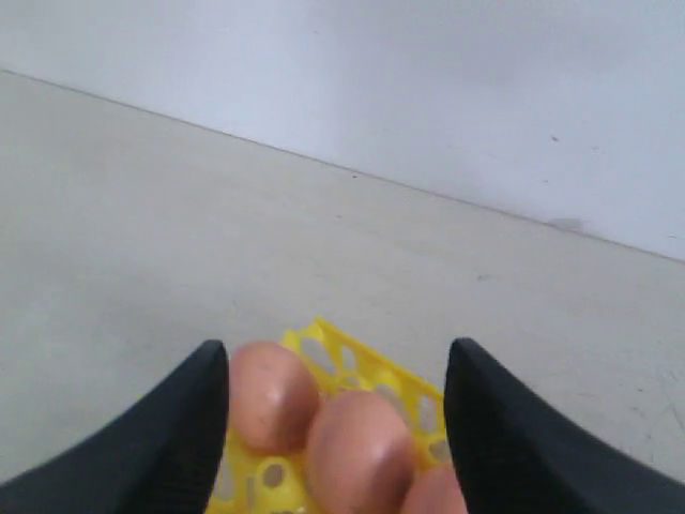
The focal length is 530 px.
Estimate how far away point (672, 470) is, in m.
0.234
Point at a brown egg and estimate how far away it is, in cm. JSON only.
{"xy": [360, 443], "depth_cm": 19.5}
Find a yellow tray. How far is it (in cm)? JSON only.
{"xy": [255, 484], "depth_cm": 21.8}
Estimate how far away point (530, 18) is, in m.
0.269
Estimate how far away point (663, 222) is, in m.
0.302
